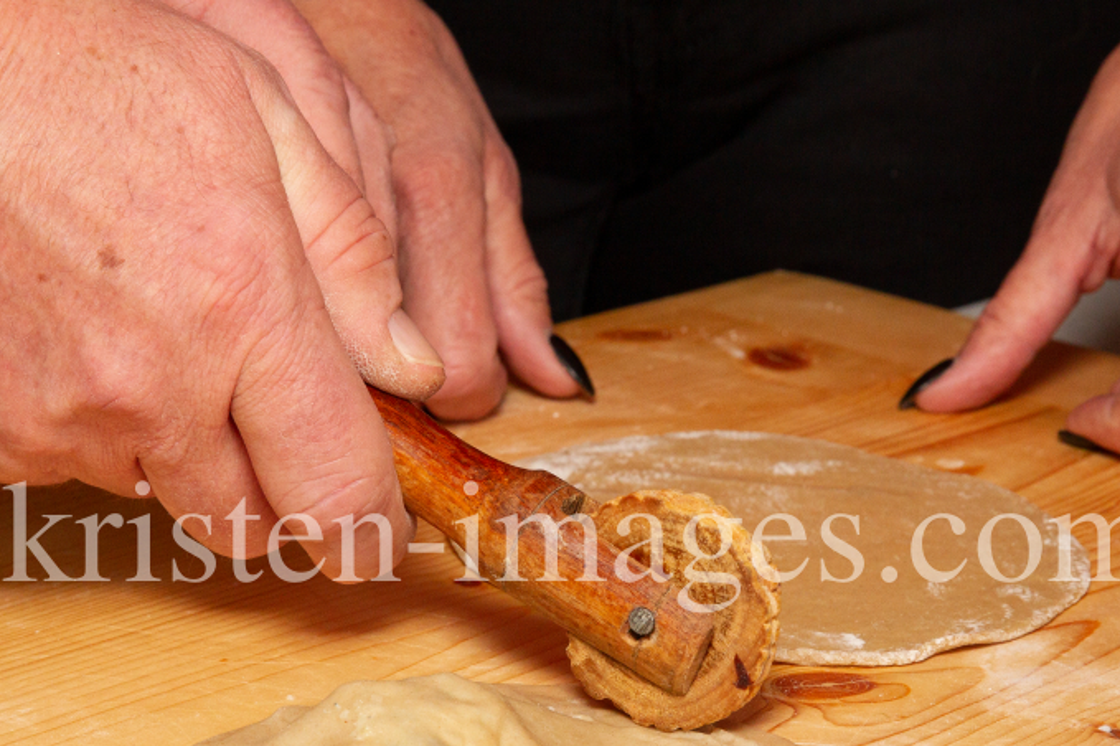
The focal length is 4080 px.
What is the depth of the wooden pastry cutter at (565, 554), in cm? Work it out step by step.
Edges: (371, 388), (758, 689)
Real size parallel to the image plane: about 9.6 cm
Size in pixels = sqrt((758 - 371)^2 + (689 - 388)^2) = 490 px
Distance = focal length * real size / size in pixels = 4080 * 9.6 / 490 = 79.9 cm
